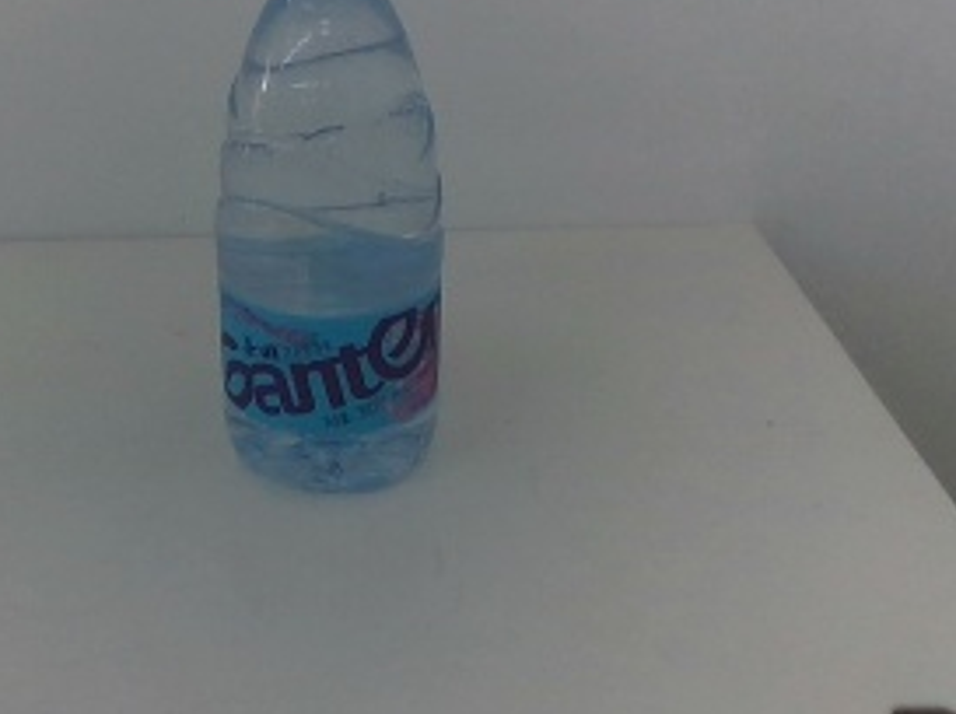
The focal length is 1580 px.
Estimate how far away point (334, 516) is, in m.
0.457
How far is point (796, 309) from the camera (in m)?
0.575
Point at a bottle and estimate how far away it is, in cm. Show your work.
Pixel: (327, 215)
Endpoints: (222, 194), (439, 194)
Size in pixels = 439 - 222 = 217 px
Actual size ~ 5.9 cm
Depth = focal length * actual size / size in pixels = 1580 * 5.9 / 217 = 43.0 cm
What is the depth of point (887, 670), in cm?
39.3
